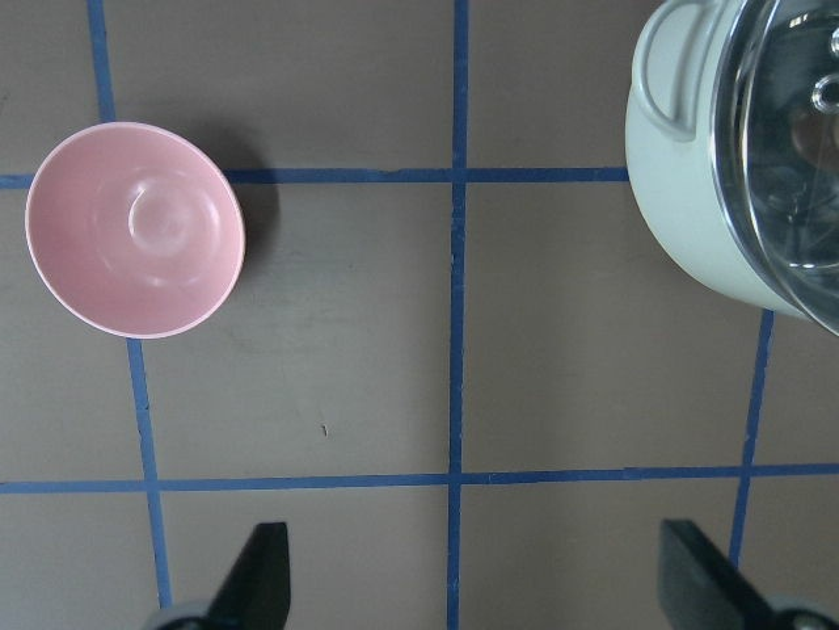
Estimate the distance from the fingertips to the pot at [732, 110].
Answer: 25.6 centimetres.
